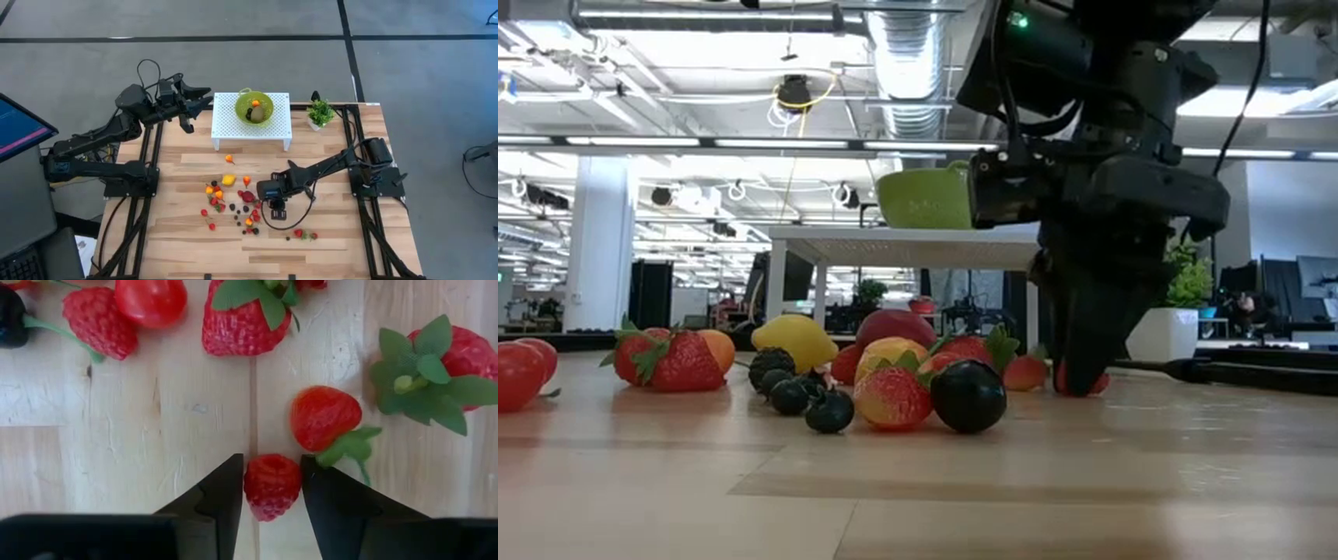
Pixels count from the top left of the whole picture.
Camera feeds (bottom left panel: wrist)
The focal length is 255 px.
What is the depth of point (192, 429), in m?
0.113
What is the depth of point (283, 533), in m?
0.114
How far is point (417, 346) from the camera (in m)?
0.078
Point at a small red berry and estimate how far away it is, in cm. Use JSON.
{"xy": [272, 484], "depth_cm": 9.6}
